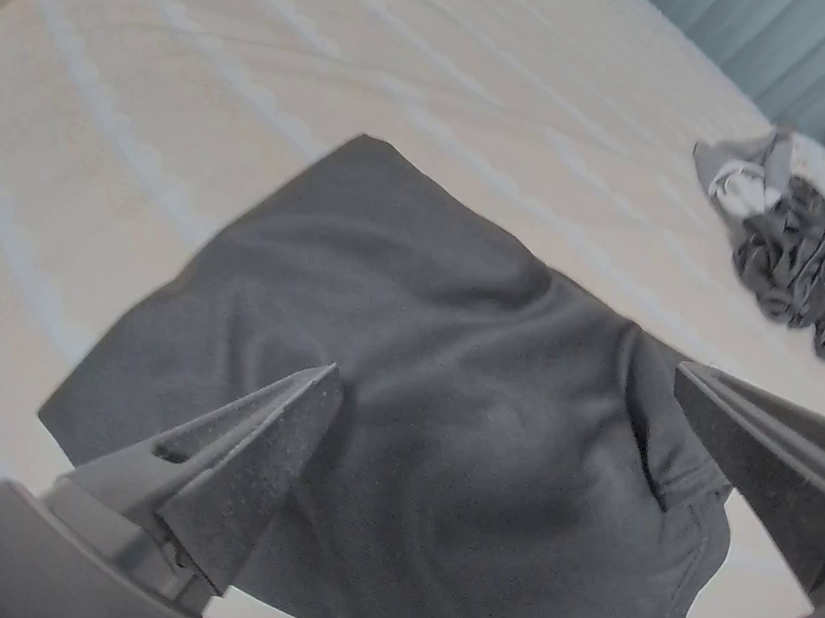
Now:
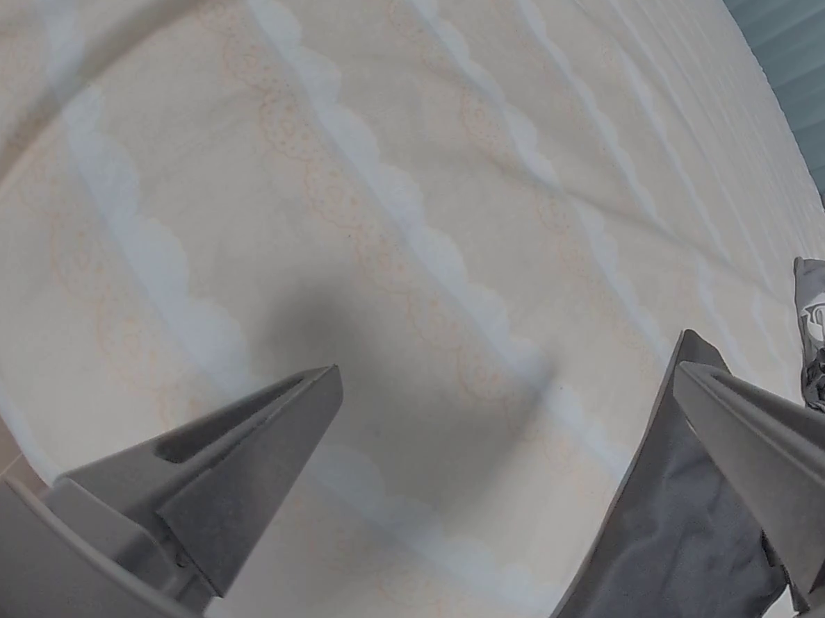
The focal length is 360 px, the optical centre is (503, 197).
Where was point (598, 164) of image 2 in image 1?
[253, 20]
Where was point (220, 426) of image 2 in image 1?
on the gripper
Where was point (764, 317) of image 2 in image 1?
[597, 170]
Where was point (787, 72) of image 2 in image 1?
[693, 11]
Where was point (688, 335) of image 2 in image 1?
[360, 139]
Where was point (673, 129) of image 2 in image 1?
[400, 5]
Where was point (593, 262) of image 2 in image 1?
[214, 72]
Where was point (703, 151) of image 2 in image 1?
[463, 24]
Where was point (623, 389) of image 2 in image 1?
[222, 166]
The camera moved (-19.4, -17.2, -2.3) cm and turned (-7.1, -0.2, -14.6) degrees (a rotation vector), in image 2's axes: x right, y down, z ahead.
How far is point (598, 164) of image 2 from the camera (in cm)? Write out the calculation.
Match in image 1: (253, 20)
Lens distortion: too large to triangulate
Depth ~ 21.3 cm
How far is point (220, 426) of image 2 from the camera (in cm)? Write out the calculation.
Match in image 1: it moves with the camera, so can't triangulate
Depth ~ 5.2 cm
